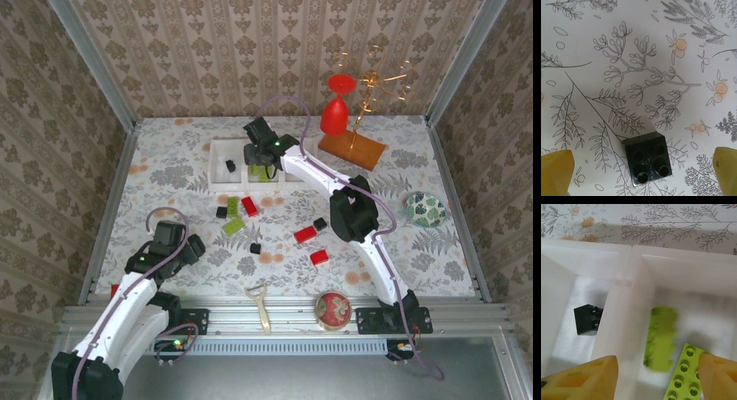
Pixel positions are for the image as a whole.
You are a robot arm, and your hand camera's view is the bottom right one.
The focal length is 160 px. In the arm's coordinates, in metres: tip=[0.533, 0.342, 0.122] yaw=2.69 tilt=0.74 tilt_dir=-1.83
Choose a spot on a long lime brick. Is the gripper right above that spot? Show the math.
Long lime brick: at (684, 377)
Spot straight below the gripper: (671, 356)
Gap right in the picture: about 0.014 m
Gap up in the picture: about -0.020 m
Picture right, in the arm's axes = (cos(yaw), sin(yaw)) = (cos(2.69), sin(2.69)) = (-0.900, 0.436)
Picture up, in the arm's axes = (-sin(yaw), cos(yaw)) = (-0.436, -0.900)
Move = gap right * picture right + gap up * picture up = 0.014 * (-0.900, 0.436) + (-0.020) * (-0.436, -0.900) = (-0.004, 0.024) m
Target = tip + move = (0.533, 0.342) + (-0.004, 0.024) = (0.529, 0.366) m
Distance to move = sqrt((-0.004)^2 + 0.024^2) = 0.024 m
Lined up (within 0.02 m)? 0.024 >= 0.02, so no
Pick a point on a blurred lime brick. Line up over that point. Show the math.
Blurred lime brick: at (661, 338)
Spot straight below the gripper: (671, 356)
Gap right in the picture: about -0.009 m
Gap up in the picture: about 0.018 m
Picture right, in the arm's axes = (cos(yaw), sin(yaw)) = (cos(2.69), sin(2.69)) = (-0.900, 0.436)
Picture up, in the arm's axes = (-sin(yaw), cos(yaw)) = (-0.436, -0.900)
Move = gap right * picture right + gap up * picture up = -0.009 * (-0.900, 0.436) + 0.018 * (-0.436, -0.900) = (0.000, -0.020) m
Target = tip + move = (0.533, 0.342) + (0.000, -0.020) = (0.533, 0.322) m
Distance to move = sqrt(0.000^2 + (-0.020)^2) = 0.02000 m
Lined up to begin with (within 0.02 m)? 0.02000 >= 0.02, so no
